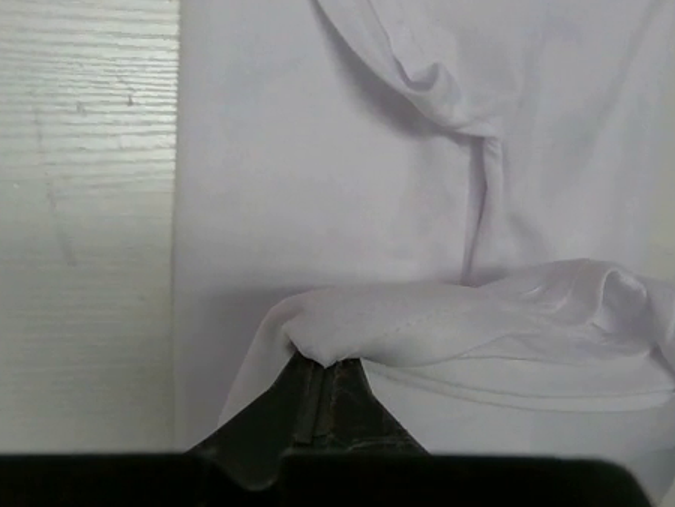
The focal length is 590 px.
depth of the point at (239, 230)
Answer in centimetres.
23.7
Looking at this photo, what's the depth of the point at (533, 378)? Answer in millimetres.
207
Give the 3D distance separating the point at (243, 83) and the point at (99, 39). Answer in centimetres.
5.3
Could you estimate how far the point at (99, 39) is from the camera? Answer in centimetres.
21.8
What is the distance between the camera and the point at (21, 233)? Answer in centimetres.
21.8
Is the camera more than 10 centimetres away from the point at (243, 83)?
Yes.
